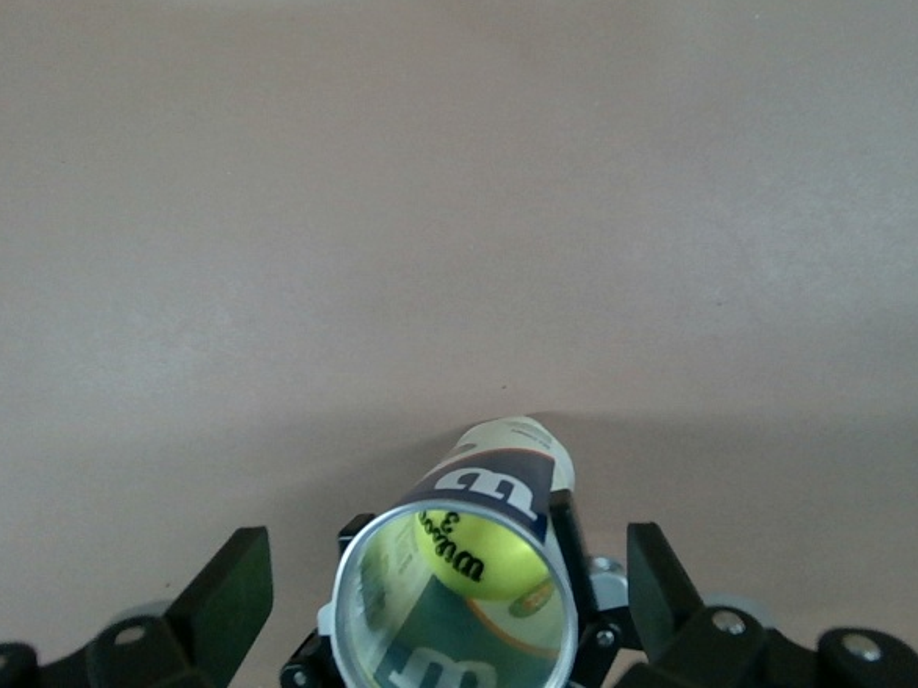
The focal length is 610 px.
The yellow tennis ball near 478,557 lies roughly 61 millimetres from the fingertips.
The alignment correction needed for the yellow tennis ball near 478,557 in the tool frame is 7 millimetres to the right and 33 millimetres down.
